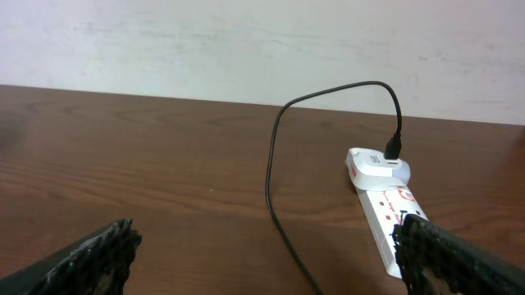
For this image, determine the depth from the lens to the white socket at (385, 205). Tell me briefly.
Looks like 31.7 cm.

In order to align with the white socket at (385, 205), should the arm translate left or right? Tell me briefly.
Right, that's it.

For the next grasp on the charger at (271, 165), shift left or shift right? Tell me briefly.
That's right.

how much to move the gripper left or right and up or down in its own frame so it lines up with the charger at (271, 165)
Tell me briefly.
Move 1.5 cm right and 12.5 cm down.

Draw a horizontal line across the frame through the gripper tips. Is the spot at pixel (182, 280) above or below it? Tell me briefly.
In the frame, the spot at pixel (182, 280) is below the gripper tips.

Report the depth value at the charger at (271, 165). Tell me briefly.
Roughly 40.9 cm.

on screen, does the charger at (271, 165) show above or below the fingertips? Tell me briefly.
In the camera image, the charger at (271, 165) is above the fingertips.

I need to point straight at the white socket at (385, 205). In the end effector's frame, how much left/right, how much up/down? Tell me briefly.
Go 15.0 cm right and 12.5 cm down.

